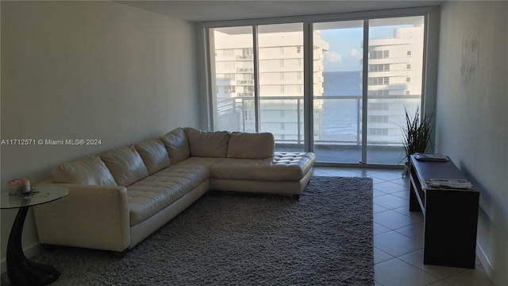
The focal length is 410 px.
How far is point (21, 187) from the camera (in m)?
2.90
